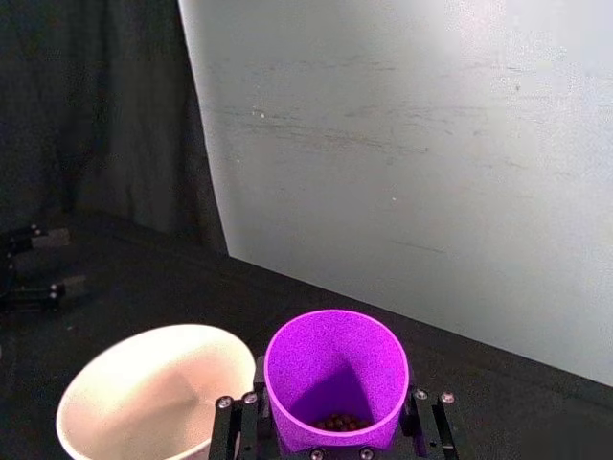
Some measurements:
Estimate the distance from the camera to point column 457, row 323. A rough figure will do.

Approximately 77cm

Estimate the distance from the camera to point column 160, row 384. A rough figure will do.

Approximately 33cm

Estimate the distance from the camera to point column 563, row 98. A rough figure will do.

Approximately 55cm

Estimate the distance from the camera to point column 361, row 69. A rough figure will do.

Approximately 70cm

Estimate the distance from the camera to point column 498, row 394. A rough figure will do.

Approximately 36cm

Estimate the distance from the camera to point column 572, row 407. A rough figure will do.

Approximately 34cm

